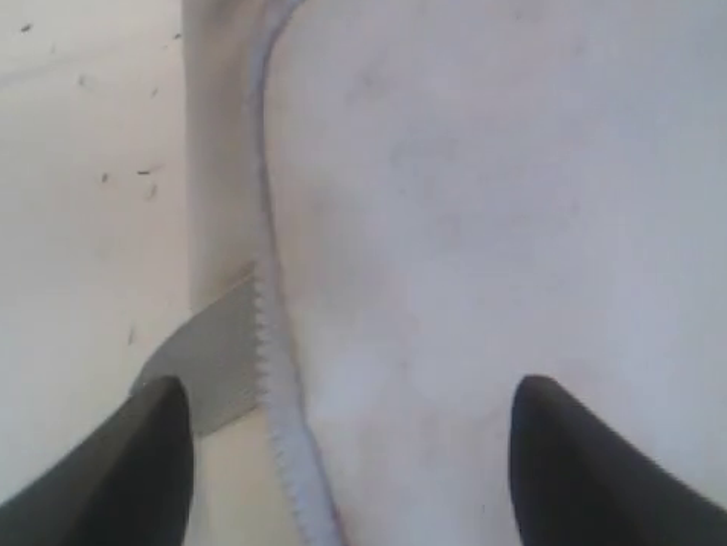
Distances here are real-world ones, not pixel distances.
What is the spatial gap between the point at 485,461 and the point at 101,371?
0.466 ft

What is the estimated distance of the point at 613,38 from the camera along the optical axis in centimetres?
27.1

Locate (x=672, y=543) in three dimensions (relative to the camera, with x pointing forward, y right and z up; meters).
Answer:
(0.075, 0.030, -0.026)

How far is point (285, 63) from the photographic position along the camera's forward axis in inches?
10.84

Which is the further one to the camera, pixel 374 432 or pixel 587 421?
pixel 374 432

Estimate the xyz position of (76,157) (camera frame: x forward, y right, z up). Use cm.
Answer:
(29.2, -11.3, 4.5)

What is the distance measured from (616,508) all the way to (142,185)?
0.242 metres

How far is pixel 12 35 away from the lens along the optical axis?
11.88 inches

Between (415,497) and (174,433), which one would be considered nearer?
(174,433)

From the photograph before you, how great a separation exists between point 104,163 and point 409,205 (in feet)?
0.399

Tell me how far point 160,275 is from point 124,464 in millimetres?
199

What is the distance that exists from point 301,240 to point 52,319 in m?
0.101

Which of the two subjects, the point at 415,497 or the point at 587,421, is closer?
the point at 587,421

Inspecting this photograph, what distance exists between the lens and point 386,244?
26.4cm

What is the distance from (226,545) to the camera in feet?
0.868

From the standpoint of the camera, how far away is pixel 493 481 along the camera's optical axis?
249mm

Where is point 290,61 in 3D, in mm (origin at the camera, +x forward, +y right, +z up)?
(275, -27, 78)

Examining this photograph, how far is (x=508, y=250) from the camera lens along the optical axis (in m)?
0.262

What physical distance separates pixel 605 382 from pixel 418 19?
0.473 ft

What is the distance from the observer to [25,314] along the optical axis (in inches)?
11.13

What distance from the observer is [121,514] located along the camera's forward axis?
0.291 ft
